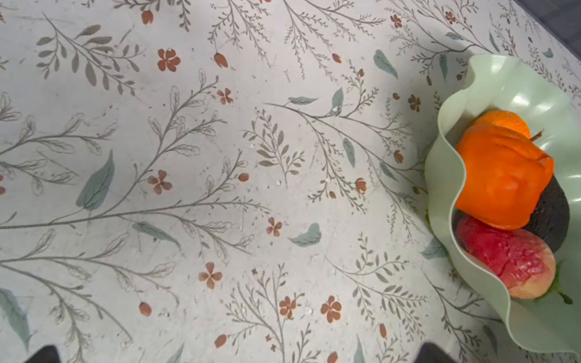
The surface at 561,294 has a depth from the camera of 35 centimeters.
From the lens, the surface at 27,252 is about 17 centimeters away.
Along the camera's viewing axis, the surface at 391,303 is 29 centimeters out.
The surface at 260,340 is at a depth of 23 centimeters.
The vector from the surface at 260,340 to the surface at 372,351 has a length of 9 centimeters.
